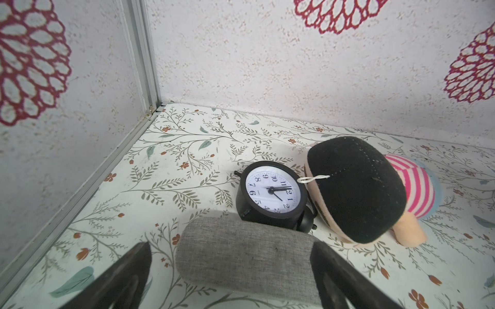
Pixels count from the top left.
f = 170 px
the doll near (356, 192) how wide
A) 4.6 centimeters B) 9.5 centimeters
B
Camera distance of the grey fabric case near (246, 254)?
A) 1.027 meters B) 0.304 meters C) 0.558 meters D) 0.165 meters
D
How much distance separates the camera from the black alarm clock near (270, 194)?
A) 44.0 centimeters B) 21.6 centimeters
B
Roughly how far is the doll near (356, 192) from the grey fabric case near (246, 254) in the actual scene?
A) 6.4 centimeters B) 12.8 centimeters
B
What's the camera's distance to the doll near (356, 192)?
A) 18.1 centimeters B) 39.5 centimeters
A
